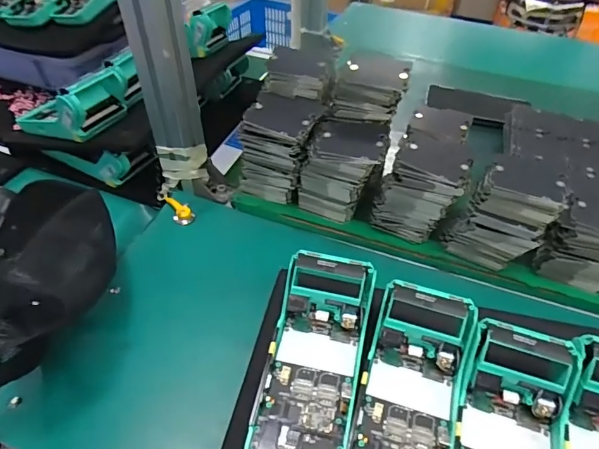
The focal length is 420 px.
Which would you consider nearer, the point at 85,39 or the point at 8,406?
the point at 8,406

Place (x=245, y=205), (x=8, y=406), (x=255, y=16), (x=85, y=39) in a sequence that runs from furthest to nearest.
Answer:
(x=255, y=16) → (x=85, y=39) → (x=245, y=205) → (x=8, y=406)

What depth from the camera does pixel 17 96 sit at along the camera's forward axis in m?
0.70

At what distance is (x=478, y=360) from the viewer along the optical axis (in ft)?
1.06

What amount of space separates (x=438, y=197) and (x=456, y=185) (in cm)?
2.3

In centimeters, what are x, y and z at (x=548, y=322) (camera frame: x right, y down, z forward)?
(25.9, 10.2, 43.1)

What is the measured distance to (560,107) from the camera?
0.72 meters

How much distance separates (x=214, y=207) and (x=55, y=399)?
252 millimetres

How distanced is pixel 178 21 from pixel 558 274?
0.46 m

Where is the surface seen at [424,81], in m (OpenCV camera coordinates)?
(0.232, -0.265, 0.775)

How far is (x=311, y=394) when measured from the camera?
0.34 metres

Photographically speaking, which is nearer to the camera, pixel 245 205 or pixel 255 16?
pixel 245 205

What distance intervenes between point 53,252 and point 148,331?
12.0 centimetres

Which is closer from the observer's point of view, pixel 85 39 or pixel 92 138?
pixel 92 138

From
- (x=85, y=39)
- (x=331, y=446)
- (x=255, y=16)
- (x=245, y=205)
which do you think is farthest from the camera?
(x=255, y=16)

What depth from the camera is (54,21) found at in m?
0.65

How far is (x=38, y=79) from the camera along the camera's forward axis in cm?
70.8

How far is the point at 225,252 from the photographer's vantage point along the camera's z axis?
491mm

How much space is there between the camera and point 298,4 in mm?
778

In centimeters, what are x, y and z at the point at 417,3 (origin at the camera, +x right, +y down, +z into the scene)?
(59.5, -111.1, 210.6)

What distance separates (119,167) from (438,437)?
0.45 m

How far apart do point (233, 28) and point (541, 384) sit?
194.3 cm

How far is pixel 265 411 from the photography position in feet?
1.09
